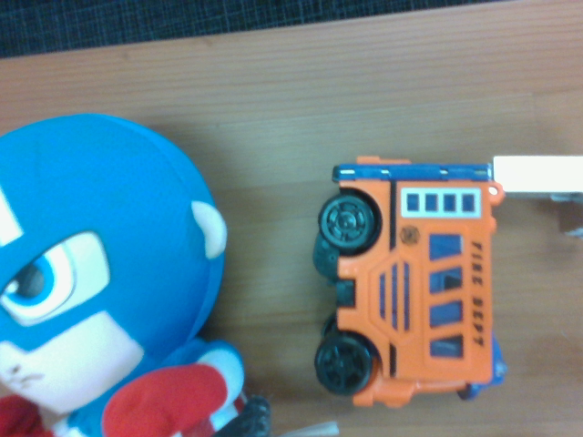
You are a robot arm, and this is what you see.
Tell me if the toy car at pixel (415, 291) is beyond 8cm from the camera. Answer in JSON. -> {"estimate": true}
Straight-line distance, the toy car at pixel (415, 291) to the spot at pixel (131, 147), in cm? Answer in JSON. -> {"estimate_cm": 9.5}
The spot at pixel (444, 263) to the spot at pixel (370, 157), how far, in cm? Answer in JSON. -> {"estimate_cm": 4.5}
